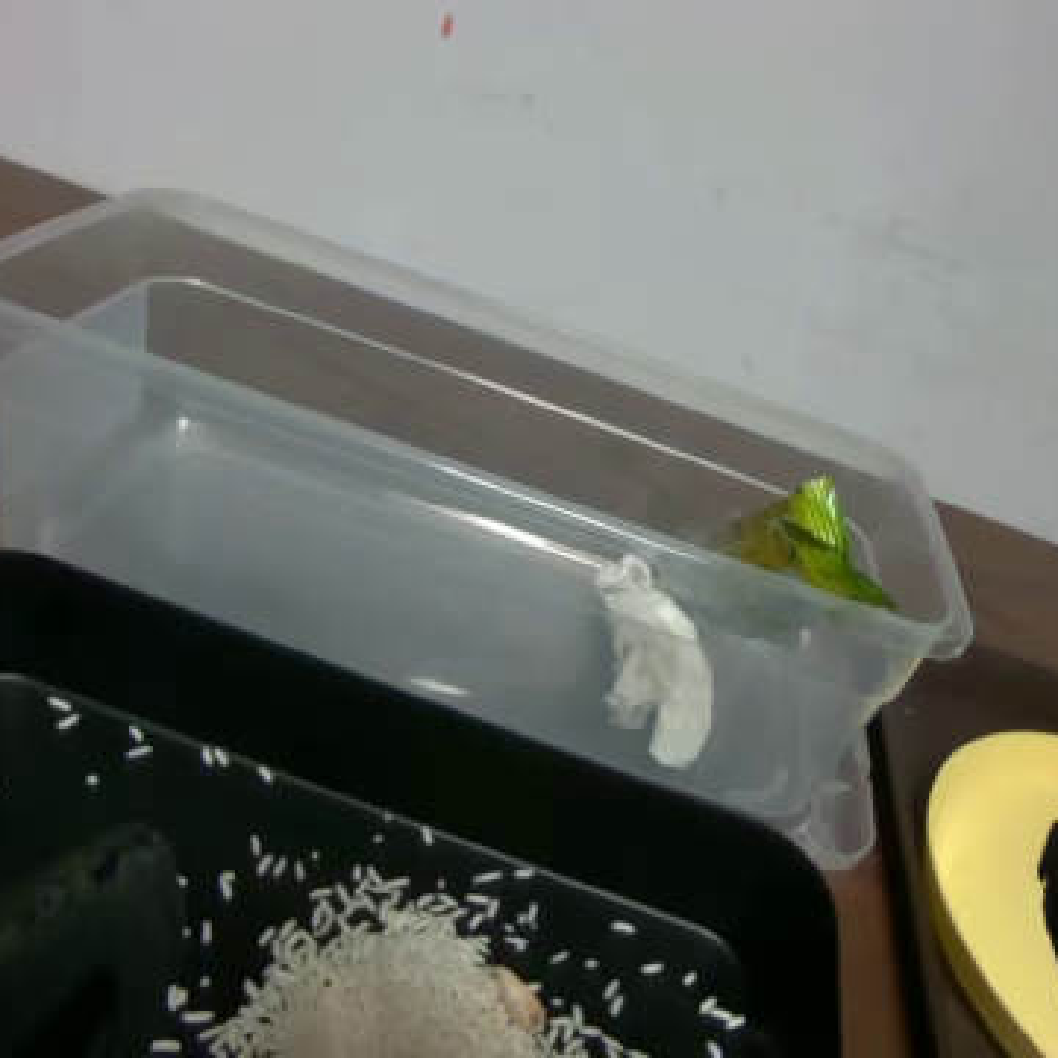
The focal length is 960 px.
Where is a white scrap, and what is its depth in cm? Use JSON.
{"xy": [662, 680], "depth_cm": 29.9}
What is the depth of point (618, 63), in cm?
51.7
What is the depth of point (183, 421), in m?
0.267
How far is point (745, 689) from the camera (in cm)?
29.8
